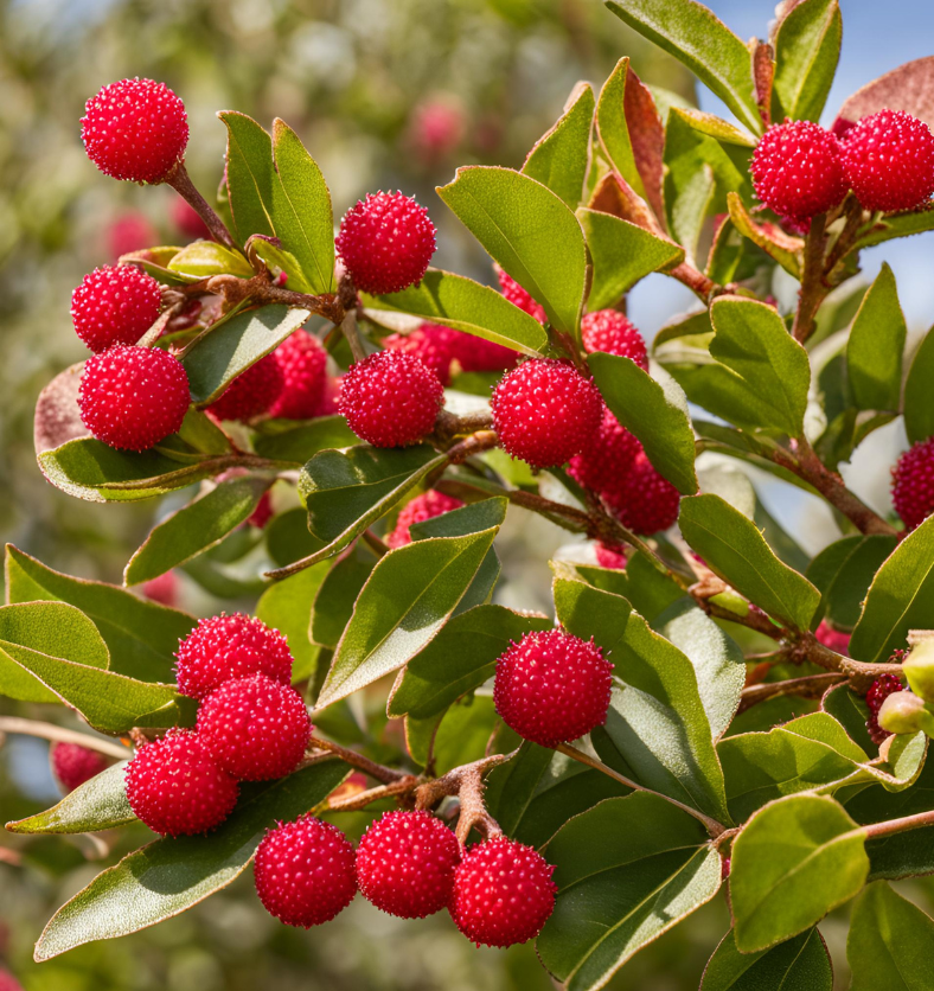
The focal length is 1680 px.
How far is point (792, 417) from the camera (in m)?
0.291
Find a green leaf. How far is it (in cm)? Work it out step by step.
Pixel: (183, 867)
Edges: (36, 954), (346, 767)
Size in pixels = sqrt((346 - 36)^2 + (954 - 767)^2) = 362 px
Real size ≈ 5.5 cm
Distance from the camera = focal length * real size / size in pixels = 1680 * 5.5 / 362 = 25.5 cm
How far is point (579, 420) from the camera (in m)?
0.268
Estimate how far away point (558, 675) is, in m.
0.250
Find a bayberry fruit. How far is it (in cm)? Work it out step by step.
Pixel: (230, 654)
Edges: (177, 663), (287, 645)
Size in pixels = sqrt((287 - 177)^2 + (663 - 645)^2) = 111 px
Real size ≈ 1.8 cm
Distance from the camera = focal length * real size / size in pixels = 1680 * 1.8 / 111 = 27.2 cm
